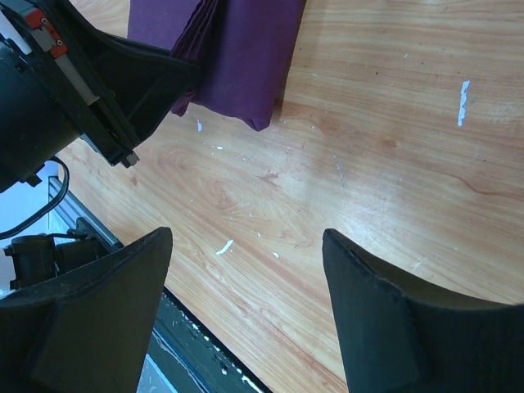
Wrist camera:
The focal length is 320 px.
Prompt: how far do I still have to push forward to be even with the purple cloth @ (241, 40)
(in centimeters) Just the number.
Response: 16.3

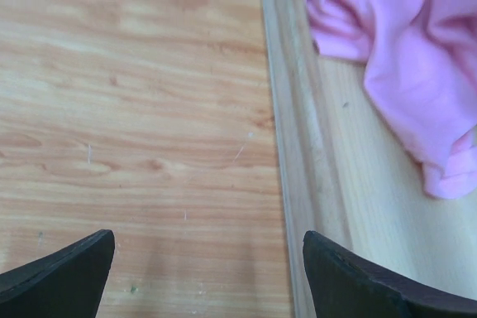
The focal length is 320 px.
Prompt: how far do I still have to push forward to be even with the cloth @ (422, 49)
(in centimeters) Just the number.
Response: 23.4

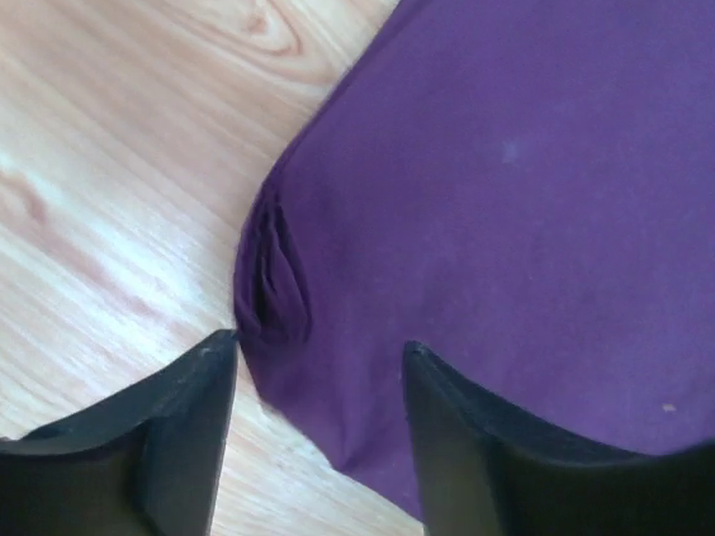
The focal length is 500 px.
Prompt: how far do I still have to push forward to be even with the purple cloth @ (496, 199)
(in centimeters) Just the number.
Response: 8.9

